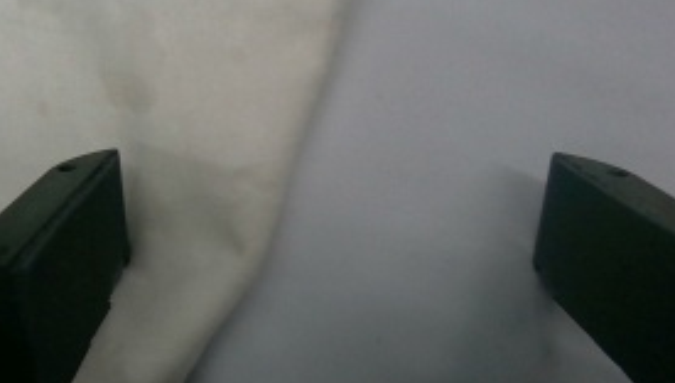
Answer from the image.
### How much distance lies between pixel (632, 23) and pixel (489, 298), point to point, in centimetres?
~6.5 cm

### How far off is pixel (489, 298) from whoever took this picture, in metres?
Estimated at 0.104 m.

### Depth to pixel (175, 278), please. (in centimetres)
About 9.9 cm.

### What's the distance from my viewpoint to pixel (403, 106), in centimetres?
It's 10.9 cm away.

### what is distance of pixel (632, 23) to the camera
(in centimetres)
Maybe 11.5 cm.

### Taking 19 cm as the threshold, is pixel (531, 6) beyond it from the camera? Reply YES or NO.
NO

